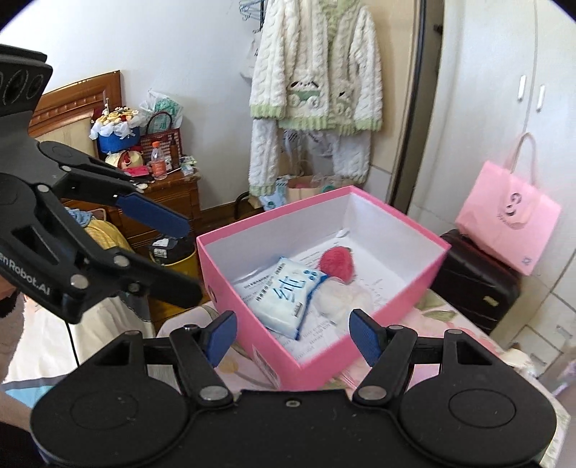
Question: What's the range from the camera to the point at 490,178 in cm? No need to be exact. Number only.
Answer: 66

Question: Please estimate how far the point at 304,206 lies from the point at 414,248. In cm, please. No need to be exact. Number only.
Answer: 18

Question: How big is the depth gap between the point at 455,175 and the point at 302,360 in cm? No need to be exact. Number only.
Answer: 50

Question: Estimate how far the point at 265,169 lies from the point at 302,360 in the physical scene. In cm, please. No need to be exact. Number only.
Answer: 87

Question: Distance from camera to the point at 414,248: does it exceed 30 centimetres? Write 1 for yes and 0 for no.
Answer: 1

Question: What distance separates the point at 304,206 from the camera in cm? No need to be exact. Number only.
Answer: 40

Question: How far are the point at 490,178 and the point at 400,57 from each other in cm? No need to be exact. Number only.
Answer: 64

